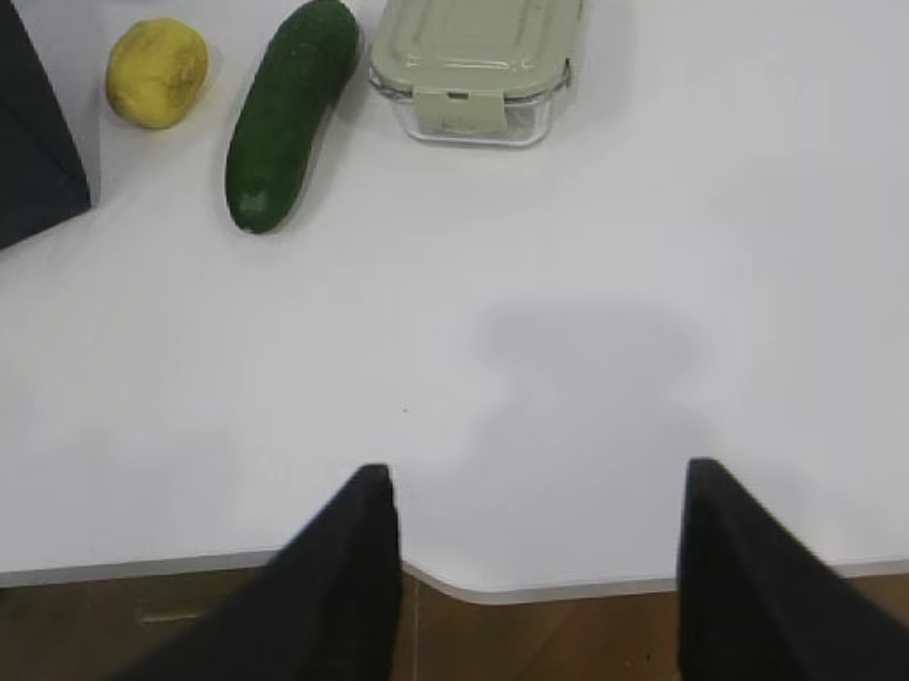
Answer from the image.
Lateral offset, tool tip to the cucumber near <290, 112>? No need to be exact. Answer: 5 inches to the left.
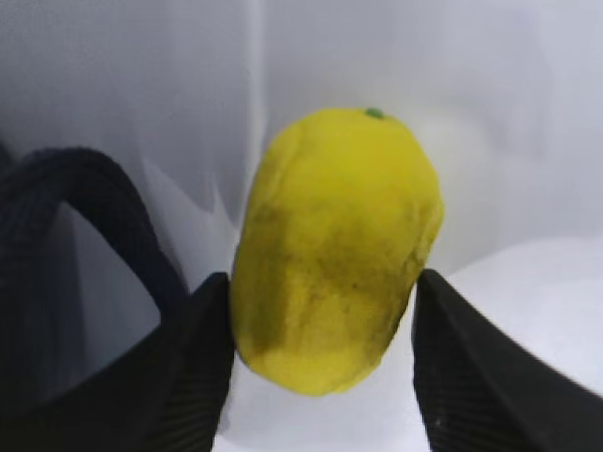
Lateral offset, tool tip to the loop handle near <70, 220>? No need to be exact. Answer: 3 inches to the left.
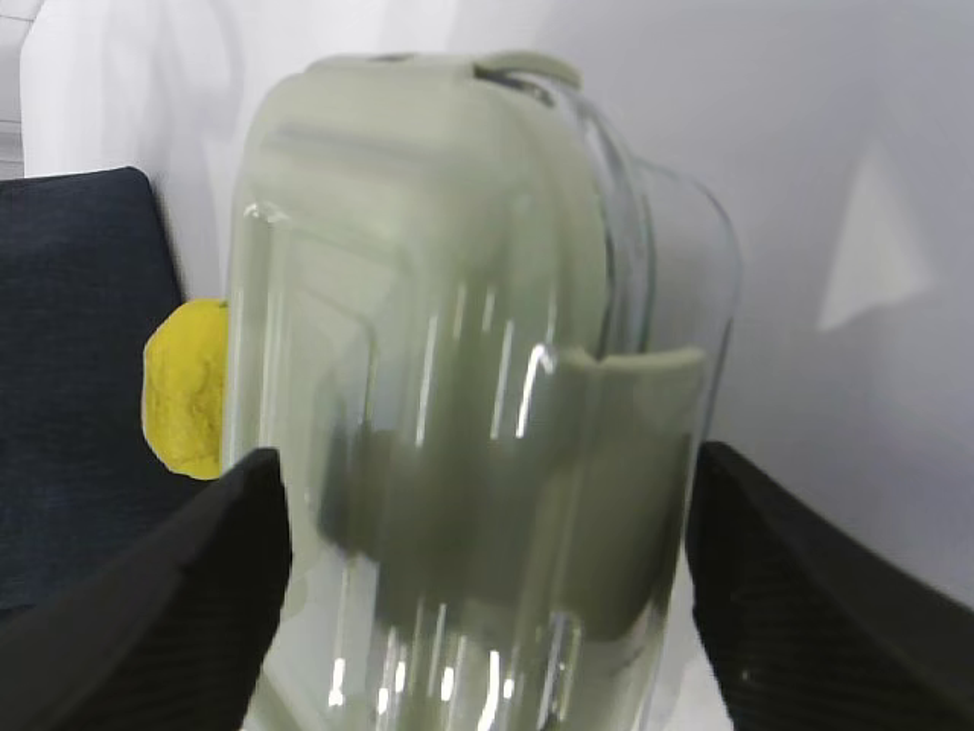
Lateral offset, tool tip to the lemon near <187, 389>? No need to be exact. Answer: 4 inches to the left.
